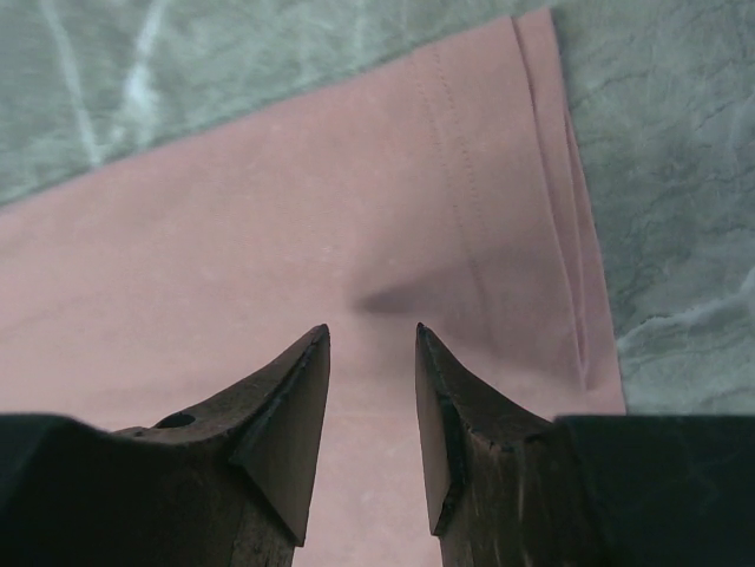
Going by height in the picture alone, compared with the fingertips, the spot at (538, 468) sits lower.
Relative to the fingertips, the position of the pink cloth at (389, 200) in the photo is higher.
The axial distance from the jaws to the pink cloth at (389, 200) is 33 millimeters.
